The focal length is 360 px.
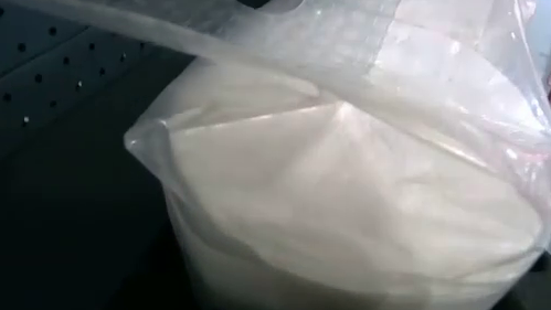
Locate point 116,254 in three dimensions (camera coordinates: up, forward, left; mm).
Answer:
(-62, 232, 99)

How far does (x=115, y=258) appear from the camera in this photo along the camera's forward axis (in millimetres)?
230

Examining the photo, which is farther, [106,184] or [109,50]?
[109,50]

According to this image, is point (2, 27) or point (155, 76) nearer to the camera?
point (2, 27)

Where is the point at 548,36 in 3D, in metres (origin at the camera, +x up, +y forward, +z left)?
(0.730, 2.143, -1.672)

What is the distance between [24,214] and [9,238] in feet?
0.059

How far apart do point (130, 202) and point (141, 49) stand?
0.555 feet

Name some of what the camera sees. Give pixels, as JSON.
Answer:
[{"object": "wrapped pack", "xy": [351, 193]}]

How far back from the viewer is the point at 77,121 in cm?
30.7

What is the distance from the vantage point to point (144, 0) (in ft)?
1.164

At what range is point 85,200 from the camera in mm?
260

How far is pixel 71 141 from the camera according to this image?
0.293m

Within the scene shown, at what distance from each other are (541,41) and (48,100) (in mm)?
2619

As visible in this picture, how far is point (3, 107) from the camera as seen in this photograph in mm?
274

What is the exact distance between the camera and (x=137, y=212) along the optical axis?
0.253 metres

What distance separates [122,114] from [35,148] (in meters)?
0.065

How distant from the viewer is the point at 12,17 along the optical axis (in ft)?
0.853

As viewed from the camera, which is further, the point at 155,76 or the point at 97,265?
the point at 155,76
